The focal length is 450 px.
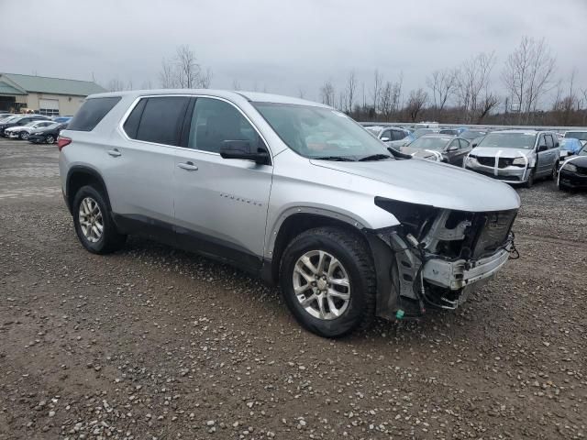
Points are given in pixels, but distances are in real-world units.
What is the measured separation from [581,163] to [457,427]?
37.4 feet

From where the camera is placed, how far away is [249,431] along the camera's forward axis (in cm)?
256

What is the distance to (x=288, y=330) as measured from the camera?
3.71 metres

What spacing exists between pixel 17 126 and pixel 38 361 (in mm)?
34406

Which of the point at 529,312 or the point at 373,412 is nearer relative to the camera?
the point at 373,412

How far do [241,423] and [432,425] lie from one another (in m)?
1.11

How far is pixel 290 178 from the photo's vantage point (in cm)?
355

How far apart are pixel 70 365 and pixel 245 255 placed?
1.54 m

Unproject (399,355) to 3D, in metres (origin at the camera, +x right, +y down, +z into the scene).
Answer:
(0.79, 1.01, 3.40)

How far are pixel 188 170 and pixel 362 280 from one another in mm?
1951

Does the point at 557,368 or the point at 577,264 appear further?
the point at 577,264

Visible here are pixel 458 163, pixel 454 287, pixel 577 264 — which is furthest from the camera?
pixel 458 163

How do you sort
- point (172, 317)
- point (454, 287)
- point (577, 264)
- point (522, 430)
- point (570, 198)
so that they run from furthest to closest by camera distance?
1. point (570, 198)
2. point (577, 264)
3. point (172, 317)
4. point (454, 287)
5. point (522, 430)

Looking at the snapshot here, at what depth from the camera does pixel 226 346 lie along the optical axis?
11.3 feet

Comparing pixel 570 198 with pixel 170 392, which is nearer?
pixel 170 392

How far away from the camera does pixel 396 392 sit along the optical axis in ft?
9.67

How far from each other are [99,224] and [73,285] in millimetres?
1020

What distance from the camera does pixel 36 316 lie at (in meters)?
3.79

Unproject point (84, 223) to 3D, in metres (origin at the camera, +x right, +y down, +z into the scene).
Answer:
(-2.51, 0.04, 5.45)

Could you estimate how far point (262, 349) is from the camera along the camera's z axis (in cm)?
341

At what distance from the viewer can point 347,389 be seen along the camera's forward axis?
297 centimetres

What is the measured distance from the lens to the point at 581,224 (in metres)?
8.12

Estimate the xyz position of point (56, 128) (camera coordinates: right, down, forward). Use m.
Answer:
(-14.78, -5.69, 28.23)
